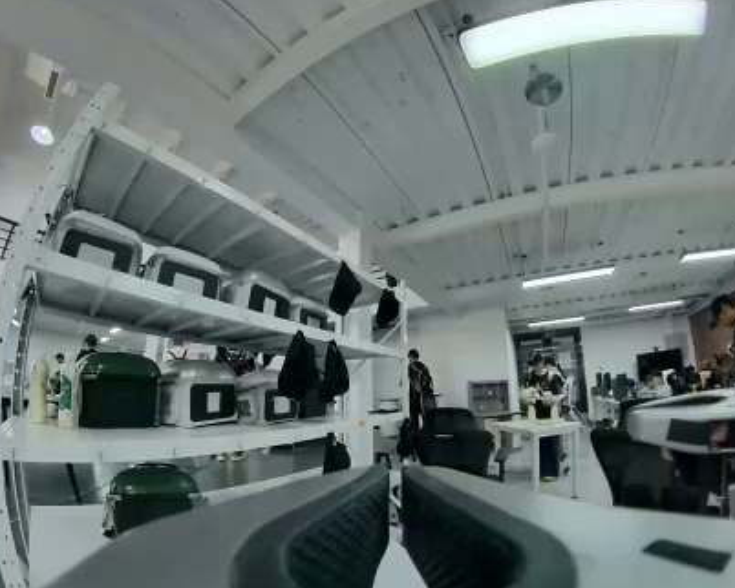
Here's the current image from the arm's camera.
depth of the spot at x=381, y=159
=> 2158 mm
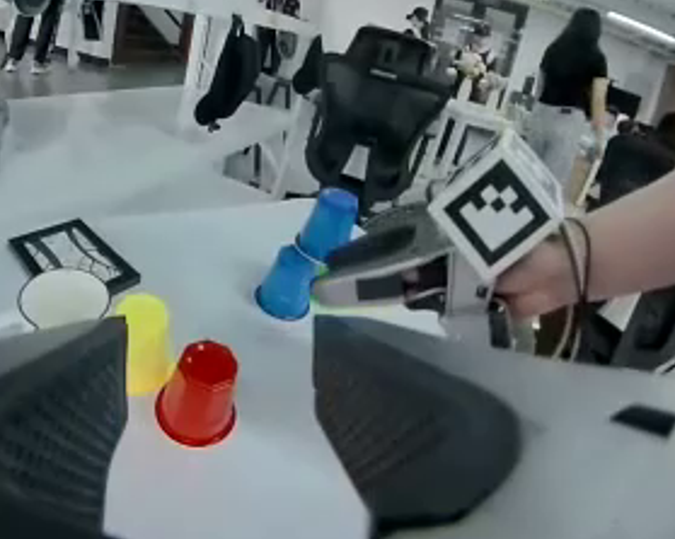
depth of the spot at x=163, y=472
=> 284 mm
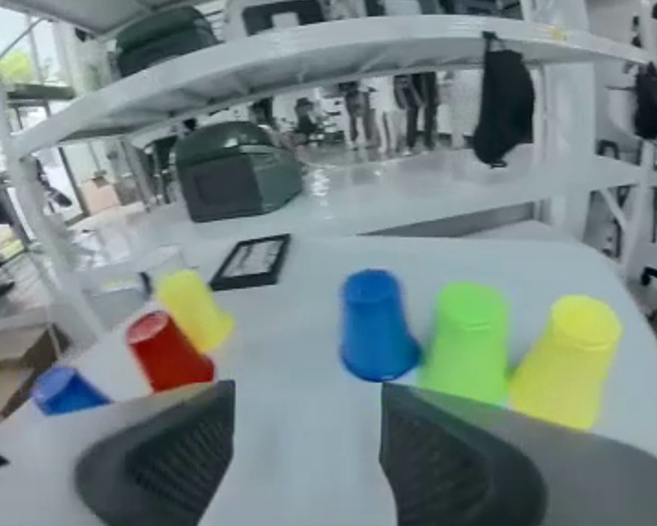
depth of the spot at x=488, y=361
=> 169 mm
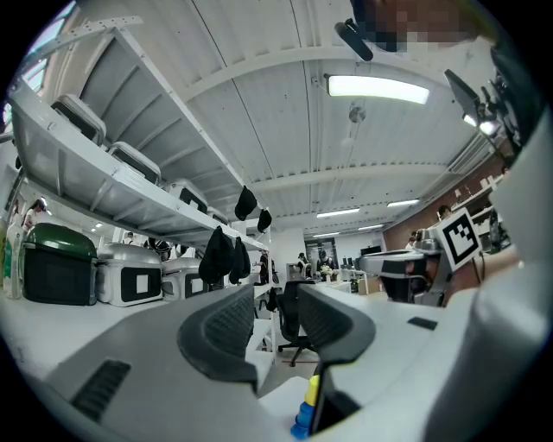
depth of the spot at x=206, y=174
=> 871 mm
